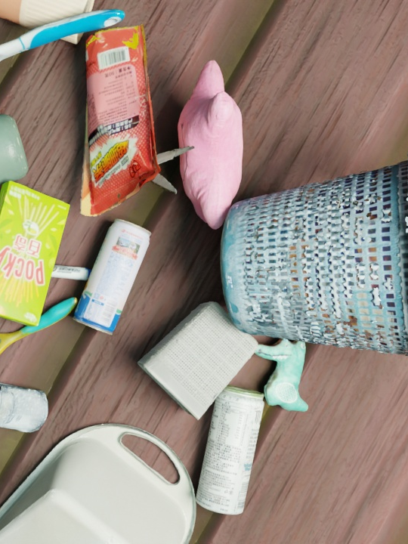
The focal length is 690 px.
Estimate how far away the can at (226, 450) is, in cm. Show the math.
Edge pixels: (241, 388), (216, 513)
Real size ≈ 15.4 cm
Size in pixels = sqrt((241 - 216)^2 + (513 - 388)^2) = 127 px
Depth = focal length * real size / size in pixels = 690 * 15.4 / 127 = 83.7 cm
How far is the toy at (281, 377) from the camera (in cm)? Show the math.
Edge pixels: (284, 339), (284, 410)
Real size ≈ 8.8 cm
Size in pixels = 410 - 339 = 71 px
Depth = focal length * real size / size in pixels = 690 * 8.8 / 71 = 85.5 cm
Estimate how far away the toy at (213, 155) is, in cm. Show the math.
Edge pixels: (213, 60), (212, 229)
Real size ≈ 19.8 cm
Size in pixels = sqrt((213 - 212)^2 + (229 - 60)^2) = 169 px
Depth = focal length * real size / size in pixels = 690 * 19.8 / 169 = 80.8 cm
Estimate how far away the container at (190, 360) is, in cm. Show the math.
Edge pixels: (227, 313), (158, 385)
Real size ≈ 11.8 cm
Size in pixels = sqrt((227 - 158)^2 + (385 - 313)^2) = 100 px
Depth = focal length * real size / size in pixels = 690 * 11.8 / 100 = 81.4 cm
